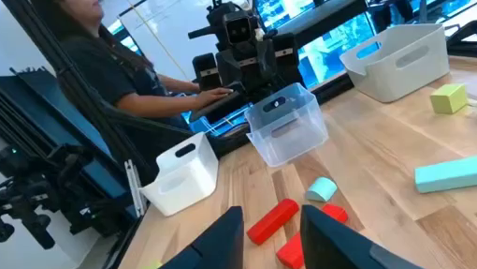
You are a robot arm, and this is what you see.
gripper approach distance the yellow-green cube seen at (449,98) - 12.6 inches.
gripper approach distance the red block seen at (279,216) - 10.0 inches.
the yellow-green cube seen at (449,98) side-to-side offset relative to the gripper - 10.4 inches to the right.
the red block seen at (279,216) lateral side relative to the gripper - Right.
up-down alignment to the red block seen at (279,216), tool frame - 5.7 inches down.
